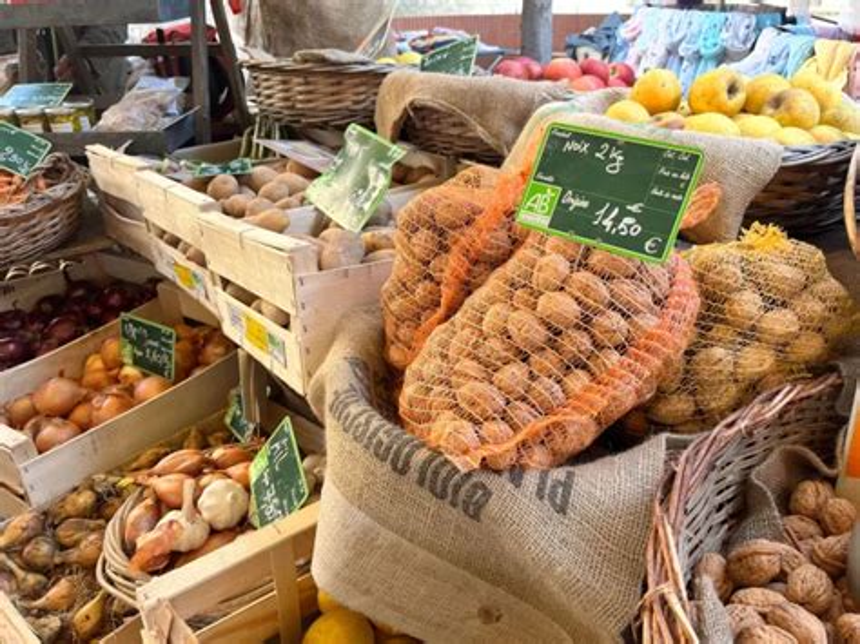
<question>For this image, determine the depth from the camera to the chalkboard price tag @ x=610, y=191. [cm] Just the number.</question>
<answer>111.5</answer>
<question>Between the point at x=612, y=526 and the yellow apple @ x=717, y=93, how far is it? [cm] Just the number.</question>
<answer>66.1</answer>
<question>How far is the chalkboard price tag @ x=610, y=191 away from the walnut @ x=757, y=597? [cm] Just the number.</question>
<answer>37.7</answer>
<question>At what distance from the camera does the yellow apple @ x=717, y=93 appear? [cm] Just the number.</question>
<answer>148.4</answer>
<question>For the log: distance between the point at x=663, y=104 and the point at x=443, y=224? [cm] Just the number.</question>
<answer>43.2</answer>
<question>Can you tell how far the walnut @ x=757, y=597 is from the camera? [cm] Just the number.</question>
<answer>104.3</answer>
